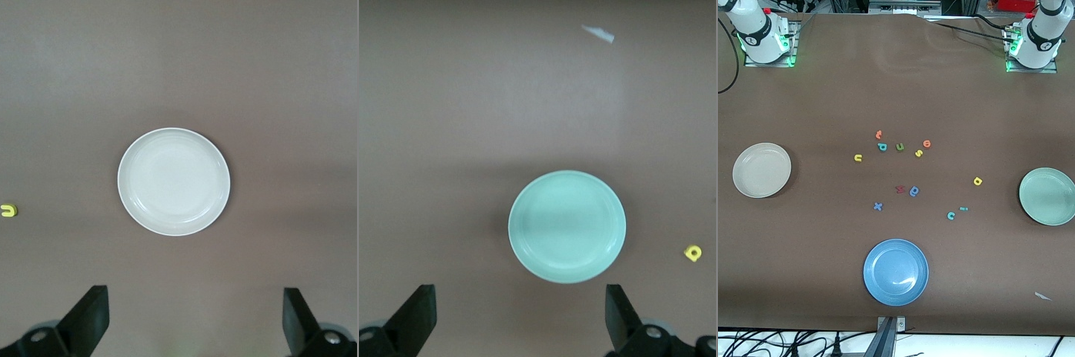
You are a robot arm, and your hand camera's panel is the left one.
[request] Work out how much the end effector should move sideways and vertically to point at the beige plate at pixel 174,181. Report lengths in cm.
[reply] 6.6 left, 2.2 up
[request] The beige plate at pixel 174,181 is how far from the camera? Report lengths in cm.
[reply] 54.7
